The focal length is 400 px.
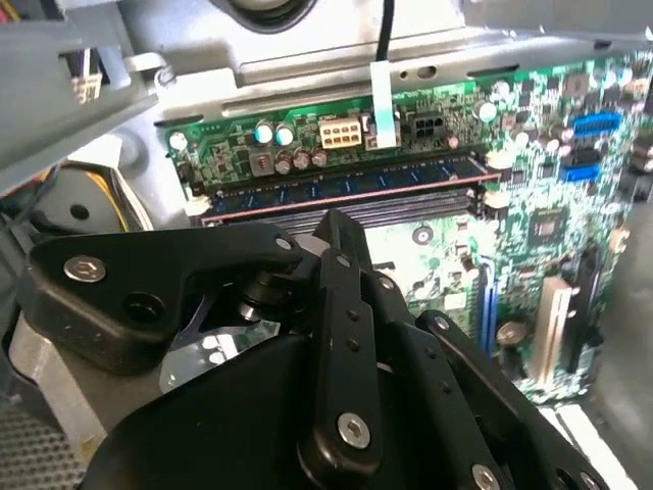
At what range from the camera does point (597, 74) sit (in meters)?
0.19

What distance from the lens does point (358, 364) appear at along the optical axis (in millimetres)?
77

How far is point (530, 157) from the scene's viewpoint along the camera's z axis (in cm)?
21.0

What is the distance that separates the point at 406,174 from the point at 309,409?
14.5 centimetres

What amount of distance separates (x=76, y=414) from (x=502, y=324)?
0.831 feet

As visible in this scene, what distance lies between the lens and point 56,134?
119mm

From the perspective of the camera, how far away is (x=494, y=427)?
9.4 centimetres

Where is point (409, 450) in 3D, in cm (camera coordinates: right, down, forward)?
(1.5, 3.7, 7.1)

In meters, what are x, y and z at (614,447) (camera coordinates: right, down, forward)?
(0.199, 0.140, 0.275)

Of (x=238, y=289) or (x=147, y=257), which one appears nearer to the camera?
(x=147, y=257)

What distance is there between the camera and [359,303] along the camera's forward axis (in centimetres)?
9.9

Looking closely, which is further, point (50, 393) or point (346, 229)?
point (346, 229)

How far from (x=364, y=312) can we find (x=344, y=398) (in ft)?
0.10

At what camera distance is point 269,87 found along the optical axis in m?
0.20

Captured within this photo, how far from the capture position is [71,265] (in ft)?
0.23

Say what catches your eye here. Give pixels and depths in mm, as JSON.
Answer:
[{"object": "long dark blue-green circuit-board stick", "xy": [342, 188], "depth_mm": 187}]

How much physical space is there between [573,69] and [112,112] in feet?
0.67

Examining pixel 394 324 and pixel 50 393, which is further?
pixel 394 324
